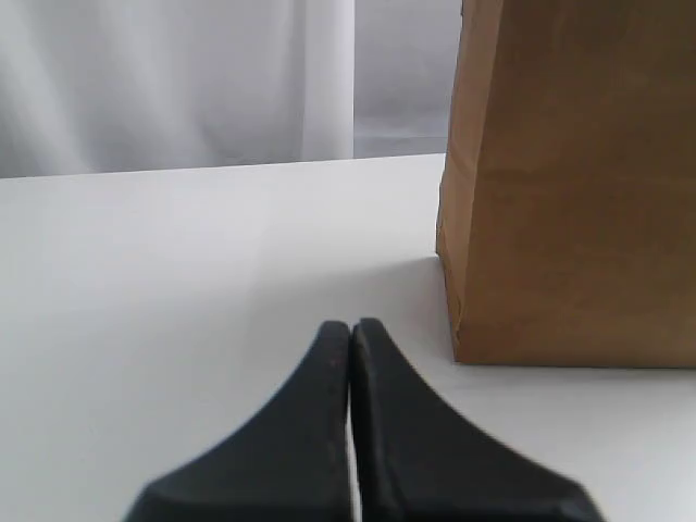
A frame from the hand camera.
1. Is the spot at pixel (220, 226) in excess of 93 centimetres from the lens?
No
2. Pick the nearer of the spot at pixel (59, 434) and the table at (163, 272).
The spot at pixel (59, 434)
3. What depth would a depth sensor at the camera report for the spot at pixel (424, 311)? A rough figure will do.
Around 41 centimetres
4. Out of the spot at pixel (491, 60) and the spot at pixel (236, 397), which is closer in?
The spot at pixel (491, 60)
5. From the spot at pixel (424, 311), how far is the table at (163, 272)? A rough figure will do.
Around 23 centimetres
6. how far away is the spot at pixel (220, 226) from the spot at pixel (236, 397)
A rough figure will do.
Around 22 centimetres
